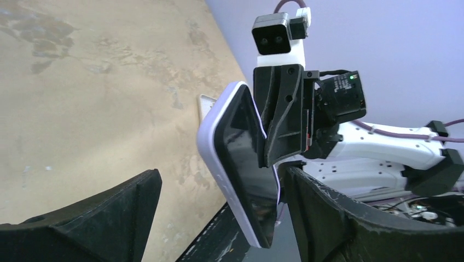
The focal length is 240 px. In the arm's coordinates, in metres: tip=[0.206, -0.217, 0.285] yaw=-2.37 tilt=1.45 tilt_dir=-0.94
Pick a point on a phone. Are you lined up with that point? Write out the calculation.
Phone: at (231, 136)
Going straight down, the gripper lands at: (219, 174)
Gap right in the picture ~ -0.001 m
Gap up in the picture ~ 0.023 m
Picture right, in the arm's axes = (cos(yaw), sin(yaw)) = (cos(-2.37), sin(-2.37)) = (-0.717, -0.697)
Picture up, in the arm's axes = (-sin(yaw), cos(yaw)) = (0.697, -0.717)
Move = gap right * picture right + gap up * picture up = -0.001 * (-0.717, -0.697) + 0.023 * (0.697, -0.717) = (0.017, -0.016) m
Target = tip + move = (0.206, -0.217) + (0.017, -0.016) = (0.223, -0.233) m
Distance to move = sqrt(0.017**2 + (-0.016)**2) = 0.023 m
Lined up (within 0.02 m)? 0.023 >= 0.02, so no
